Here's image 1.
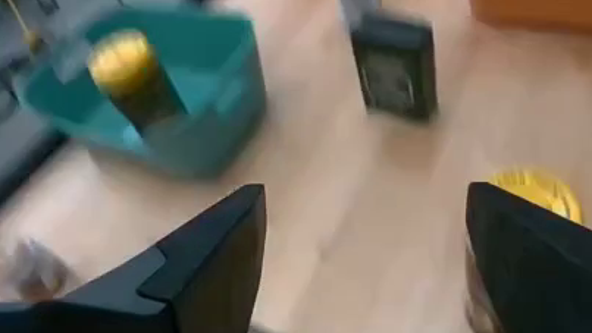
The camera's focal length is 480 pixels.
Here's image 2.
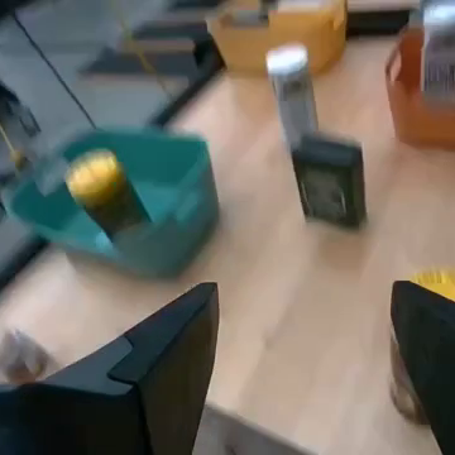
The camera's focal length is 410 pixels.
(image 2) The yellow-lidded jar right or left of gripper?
left
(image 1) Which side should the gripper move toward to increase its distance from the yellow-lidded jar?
right
